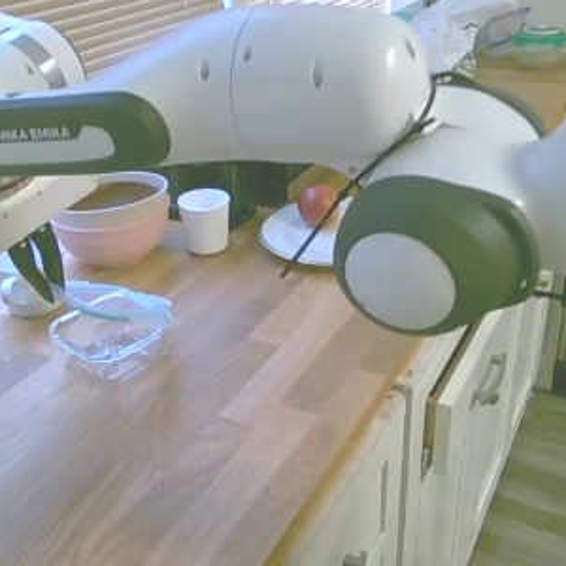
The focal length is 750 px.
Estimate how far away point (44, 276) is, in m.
0.838
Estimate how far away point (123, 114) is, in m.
0.504
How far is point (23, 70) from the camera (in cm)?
61.6
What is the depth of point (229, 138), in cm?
51.6
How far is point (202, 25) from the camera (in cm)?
51.3
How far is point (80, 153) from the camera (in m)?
0.535
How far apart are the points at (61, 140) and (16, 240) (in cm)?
29.6
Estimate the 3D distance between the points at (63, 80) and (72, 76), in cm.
1.2
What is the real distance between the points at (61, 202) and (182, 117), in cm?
34.7
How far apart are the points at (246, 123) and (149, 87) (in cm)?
6.9
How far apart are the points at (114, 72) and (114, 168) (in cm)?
6.7
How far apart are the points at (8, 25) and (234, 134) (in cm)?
26.3
